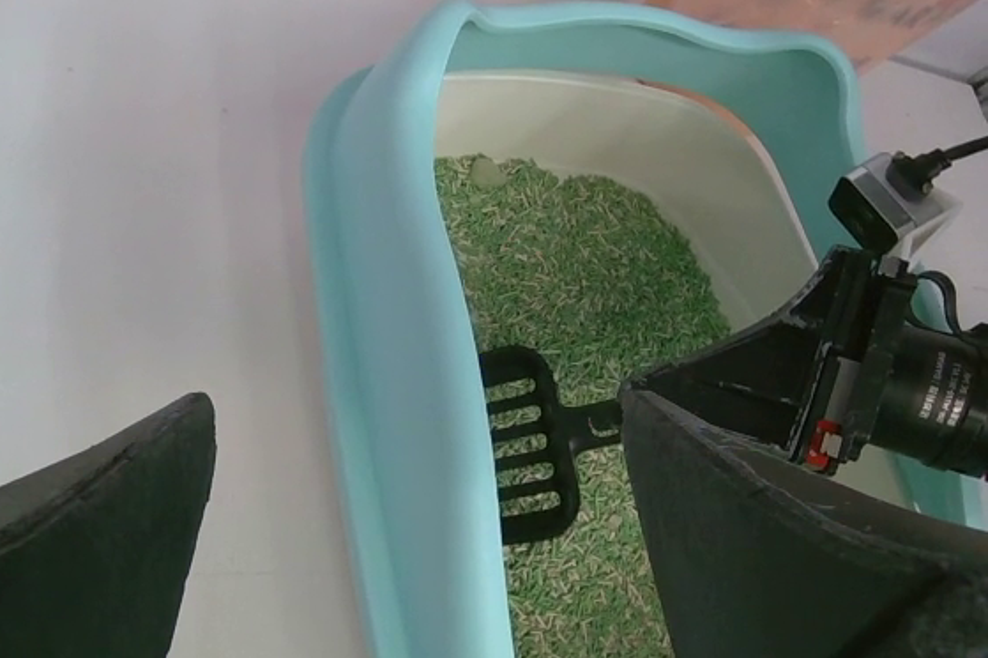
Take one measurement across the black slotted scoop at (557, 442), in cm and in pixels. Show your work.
Real span ≈ 8.2 cm
Edge pixels: (547, 364), (568, 525)
Span in pixels = √((568 − 547)² + (525 − 364)²) = 162 px
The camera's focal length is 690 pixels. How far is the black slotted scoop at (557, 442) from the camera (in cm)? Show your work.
Distance = focal length × real span ÷ span in pixels = 690 × 8.2 ÷ 162 = 34.9 cm
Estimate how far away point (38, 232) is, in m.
0.374
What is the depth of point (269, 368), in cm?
38.9
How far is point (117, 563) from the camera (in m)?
0.102
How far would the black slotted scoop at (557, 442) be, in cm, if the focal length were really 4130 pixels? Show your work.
Distance = focal length × real span ÷ span in pixels = 4130 × 8.2 ÷ 162 = 209.0 cm
